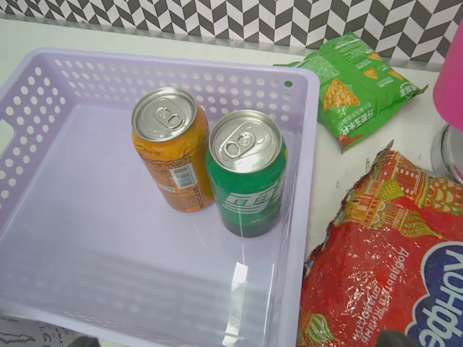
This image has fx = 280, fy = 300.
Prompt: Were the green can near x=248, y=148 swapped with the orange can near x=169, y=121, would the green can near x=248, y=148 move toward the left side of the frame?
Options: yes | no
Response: yes

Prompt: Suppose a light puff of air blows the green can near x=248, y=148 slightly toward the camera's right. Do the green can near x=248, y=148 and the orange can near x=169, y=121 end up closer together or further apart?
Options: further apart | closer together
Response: further apart

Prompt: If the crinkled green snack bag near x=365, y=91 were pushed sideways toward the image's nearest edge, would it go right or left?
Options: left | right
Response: right

